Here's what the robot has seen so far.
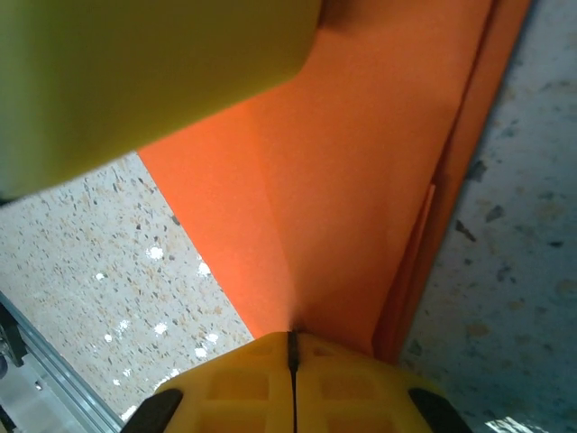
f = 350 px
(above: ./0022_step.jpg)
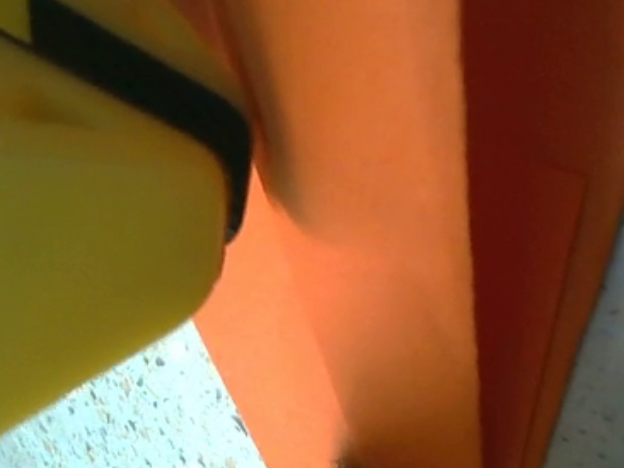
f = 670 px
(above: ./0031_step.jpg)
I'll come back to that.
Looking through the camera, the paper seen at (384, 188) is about 6.7cm away.
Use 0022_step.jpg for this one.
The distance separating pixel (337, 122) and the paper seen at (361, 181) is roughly 1.1cm.
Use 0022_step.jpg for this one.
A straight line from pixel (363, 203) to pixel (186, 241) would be 6.2cm long.
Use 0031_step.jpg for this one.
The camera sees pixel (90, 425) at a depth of 15.7cm.
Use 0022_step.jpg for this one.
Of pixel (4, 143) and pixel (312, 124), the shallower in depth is pixel (4, 143).
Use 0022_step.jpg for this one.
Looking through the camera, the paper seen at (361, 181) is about 6.3cm away.
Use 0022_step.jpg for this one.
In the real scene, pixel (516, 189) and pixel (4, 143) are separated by 6.0cm, point to point.
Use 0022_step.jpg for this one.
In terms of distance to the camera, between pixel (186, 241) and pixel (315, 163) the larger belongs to pixel (186, 241).
